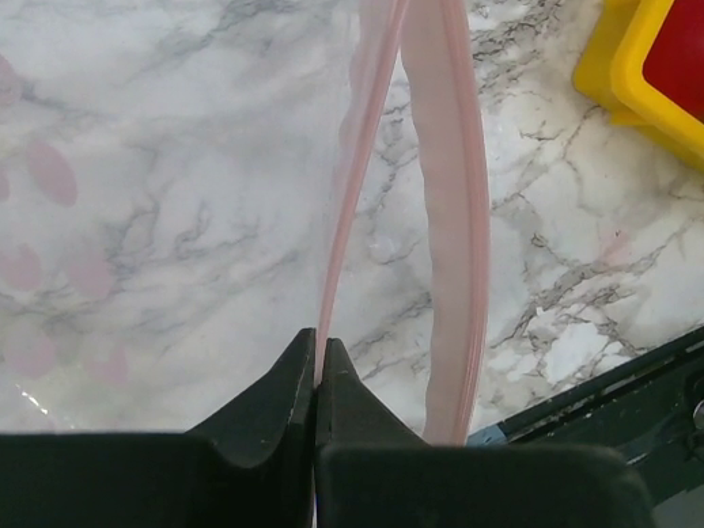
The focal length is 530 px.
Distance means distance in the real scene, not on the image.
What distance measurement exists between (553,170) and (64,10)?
0.986 feet

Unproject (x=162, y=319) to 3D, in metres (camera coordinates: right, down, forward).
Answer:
(-0.108, 0.032, 0.299)

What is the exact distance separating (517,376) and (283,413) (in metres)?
0.334

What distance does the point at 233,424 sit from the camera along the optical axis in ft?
0.267

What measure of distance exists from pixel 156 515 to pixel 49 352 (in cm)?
29.5

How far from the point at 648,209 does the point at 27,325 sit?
0.415 meters

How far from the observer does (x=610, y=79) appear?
0.983 ft

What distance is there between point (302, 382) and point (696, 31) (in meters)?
0.307

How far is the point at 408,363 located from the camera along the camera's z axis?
356 mm

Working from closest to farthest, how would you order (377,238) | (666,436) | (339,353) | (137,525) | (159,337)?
(137,525) < (339,353) < (159,337) < (377,238) < (666,436)

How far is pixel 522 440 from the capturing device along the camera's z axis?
40.8 cm

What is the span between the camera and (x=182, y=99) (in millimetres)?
281

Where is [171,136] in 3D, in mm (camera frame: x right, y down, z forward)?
(-96, -68, 282)

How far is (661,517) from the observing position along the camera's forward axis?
1.530 feet

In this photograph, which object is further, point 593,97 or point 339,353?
point 593,97

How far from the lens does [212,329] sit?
31.0 centimetres

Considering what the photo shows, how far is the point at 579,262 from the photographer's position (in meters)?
0.385

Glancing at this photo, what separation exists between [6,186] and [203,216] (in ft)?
0.319

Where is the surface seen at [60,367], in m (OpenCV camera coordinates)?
(-0.161, 0.057, 0.287)

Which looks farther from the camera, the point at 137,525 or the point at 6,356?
the point at 6,356

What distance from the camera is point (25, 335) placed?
10.93 inches

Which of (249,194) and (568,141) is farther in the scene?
(568,141)

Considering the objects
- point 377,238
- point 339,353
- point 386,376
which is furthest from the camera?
point 386,376
